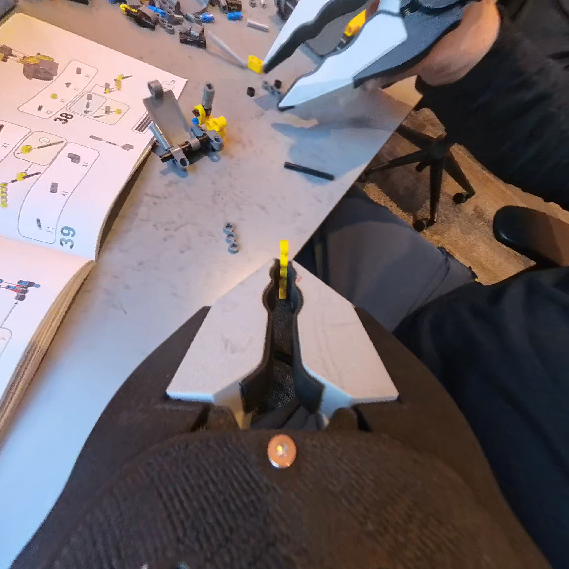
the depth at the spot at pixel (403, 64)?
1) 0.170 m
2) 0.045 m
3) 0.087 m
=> 1)
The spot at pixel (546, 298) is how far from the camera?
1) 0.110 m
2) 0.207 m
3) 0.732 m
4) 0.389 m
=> 2)
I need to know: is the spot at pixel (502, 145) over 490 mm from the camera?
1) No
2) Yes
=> 1)
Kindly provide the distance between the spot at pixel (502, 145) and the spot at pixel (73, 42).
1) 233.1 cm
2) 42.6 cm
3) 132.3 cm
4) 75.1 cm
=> 2)
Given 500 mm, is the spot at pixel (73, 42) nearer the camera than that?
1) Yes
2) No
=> 1)
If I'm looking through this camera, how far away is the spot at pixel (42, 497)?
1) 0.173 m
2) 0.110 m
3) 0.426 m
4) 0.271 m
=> 2)
